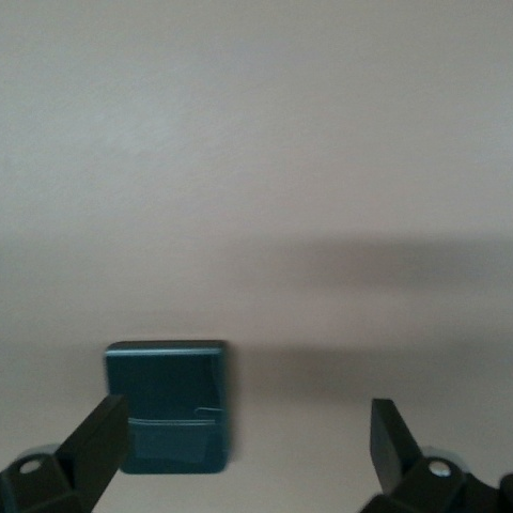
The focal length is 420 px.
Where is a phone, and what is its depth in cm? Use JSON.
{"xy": [166, 406], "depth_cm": 25.2}
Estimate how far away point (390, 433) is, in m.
0.12
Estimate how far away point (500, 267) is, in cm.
24.8
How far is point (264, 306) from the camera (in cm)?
25.7
